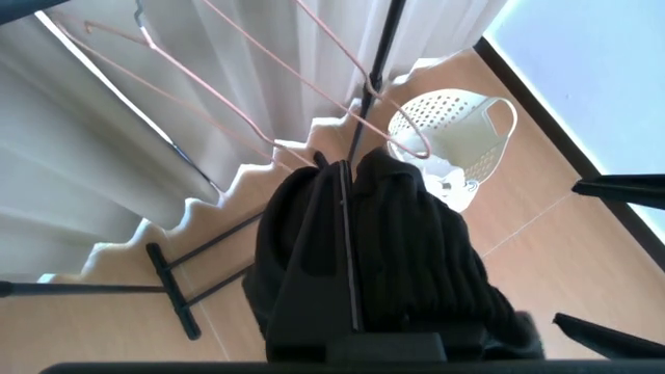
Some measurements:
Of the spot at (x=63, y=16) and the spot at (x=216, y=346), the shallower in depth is the spot at (x=63, y=16).
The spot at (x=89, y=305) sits 1.3 m from the camera.
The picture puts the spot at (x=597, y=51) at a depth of 1.2 m.
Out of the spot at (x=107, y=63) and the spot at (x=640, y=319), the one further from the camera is the spot at (x=640, y=319).
